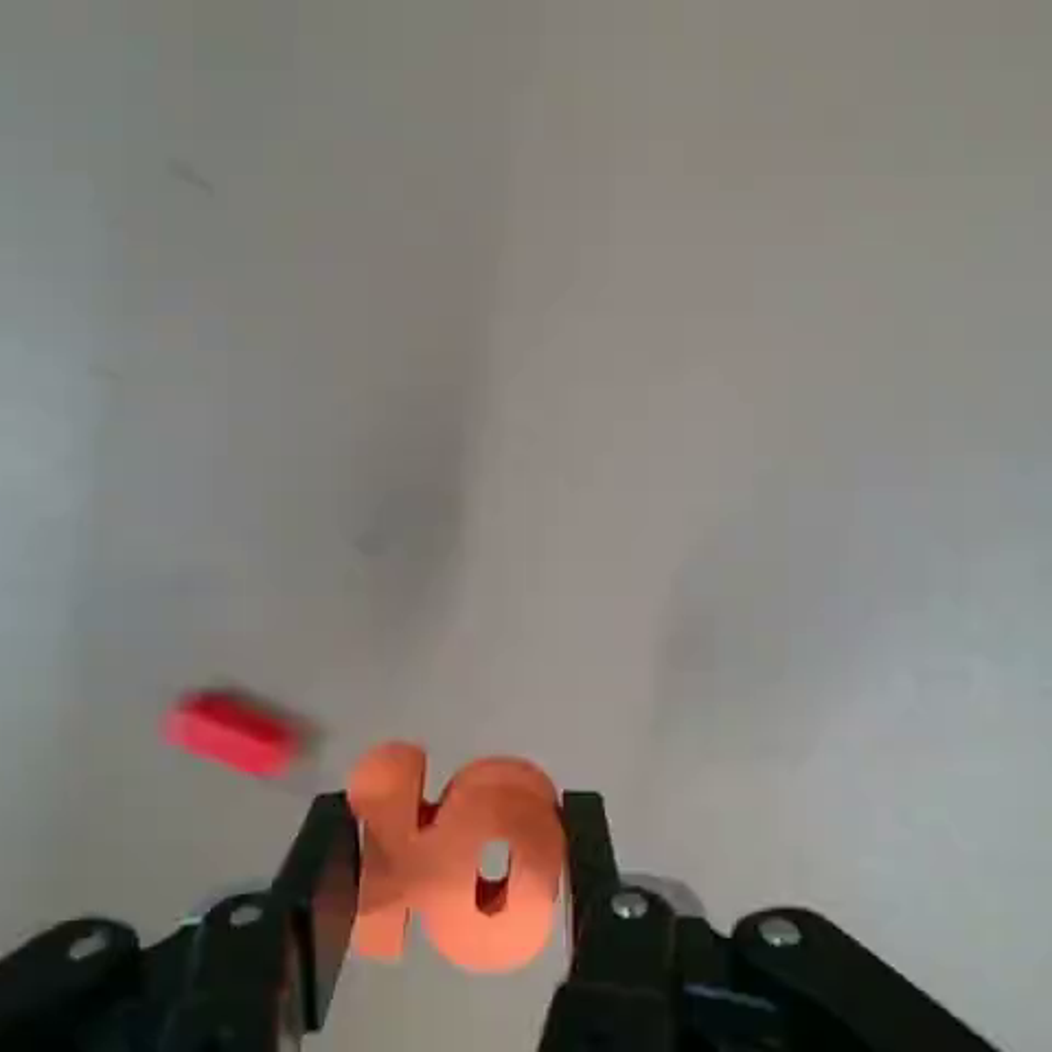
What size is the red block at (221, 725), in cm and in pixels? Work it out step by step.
Physical size ≈ 3.6 cm
Edges: (176, 709), (296, 753)
Apparent size = sqrt((296 - 176)^2 + (753 - 709)^2) = 128 px
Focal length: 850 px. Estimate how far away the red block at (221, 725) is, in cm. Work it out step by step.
Depth = focal length * physical size / apparent size = 850 * 3.6 / 128 = 23.9 cm
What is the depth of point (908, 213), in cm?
19.7
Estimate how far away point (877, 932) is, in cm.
23.7
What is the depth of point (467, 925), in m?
0.152
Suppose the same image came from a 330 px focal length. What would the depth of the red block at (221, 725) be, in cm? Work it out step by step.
Depth = focal length * physical size / apparent size = 330 * 3.6 / 128 = 9.3 cm
